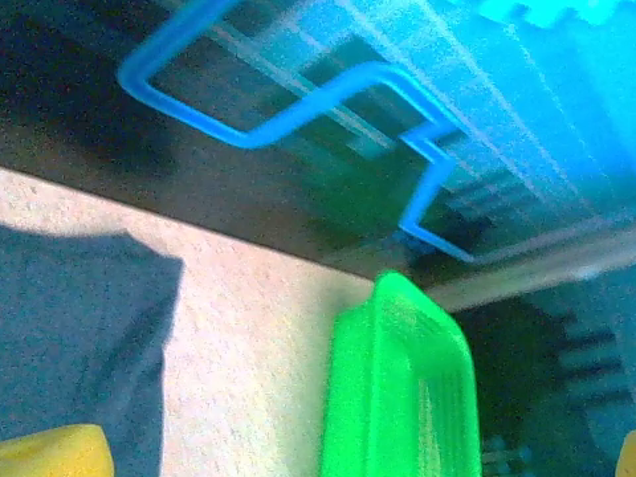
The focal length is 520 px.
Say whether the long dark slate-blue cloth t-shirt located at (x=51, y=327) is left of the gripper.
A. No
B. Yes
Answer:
B
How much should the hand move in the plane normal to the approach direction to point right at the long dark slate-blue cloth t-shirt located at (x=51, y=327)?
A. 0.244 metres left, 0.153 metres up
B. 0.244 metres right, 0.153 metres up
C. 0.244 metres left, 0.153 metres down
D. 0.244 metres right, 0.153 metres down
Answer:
C
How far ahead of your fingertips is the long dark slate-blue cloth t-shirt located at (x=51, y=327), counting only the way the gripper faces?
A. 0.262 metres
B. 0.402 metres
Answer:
A
